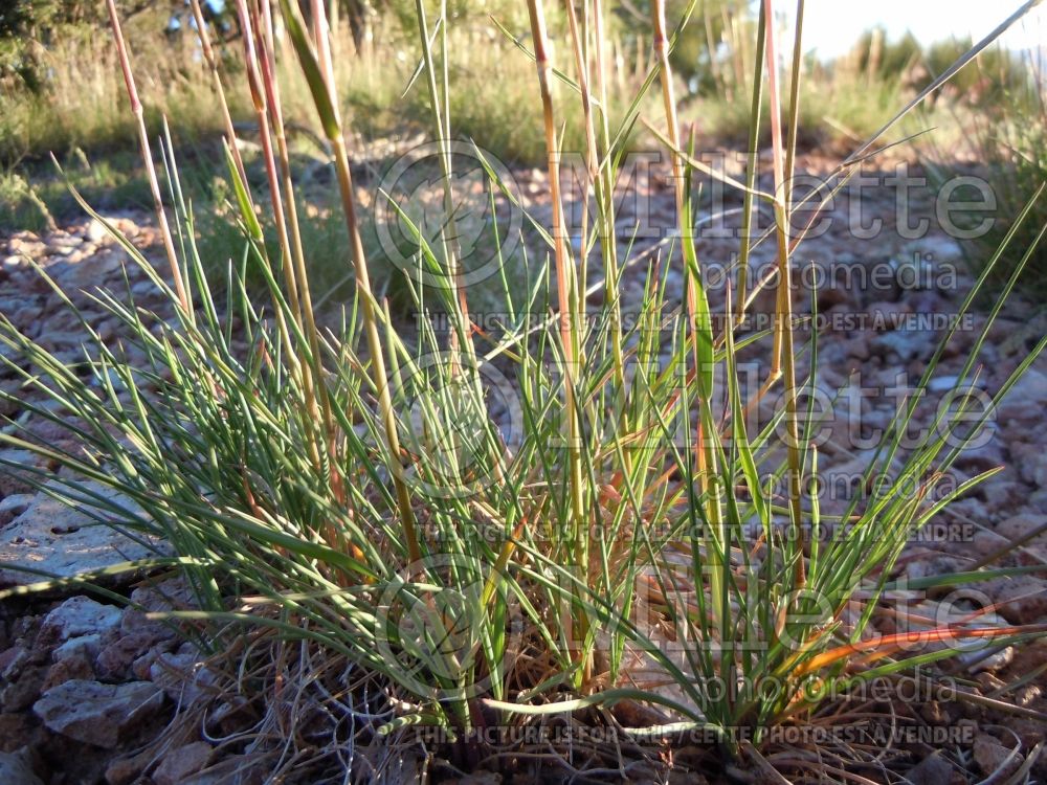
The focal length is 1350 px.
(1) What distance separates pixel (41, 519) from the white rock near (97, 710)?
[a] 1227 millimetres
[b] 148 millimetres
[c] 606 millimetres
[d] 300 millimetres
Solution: [b] 148 millimetres
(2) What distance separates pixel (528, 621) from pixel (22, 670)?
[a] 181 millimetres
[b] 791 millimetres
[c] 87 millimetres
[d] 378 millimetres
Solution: [a] 181 millimetres
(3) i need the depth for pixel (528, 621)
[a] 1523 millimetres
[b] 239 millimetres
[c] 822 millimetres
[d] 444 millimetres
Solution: [d] 444 millimetres
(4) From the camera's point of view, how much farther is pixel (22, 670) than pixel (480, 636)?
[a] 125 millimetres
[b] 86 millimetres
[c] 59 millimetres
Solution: [b] 86 millimetres
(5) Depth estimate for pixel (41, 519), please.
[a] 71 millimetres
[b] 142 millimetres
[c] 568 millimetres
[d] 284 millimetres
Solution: [c] 568 millimetres
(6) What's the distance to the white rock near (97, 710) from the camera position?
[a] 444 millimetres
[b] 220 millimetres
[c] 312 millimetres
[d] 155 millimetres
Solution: [a] 444 millimetres
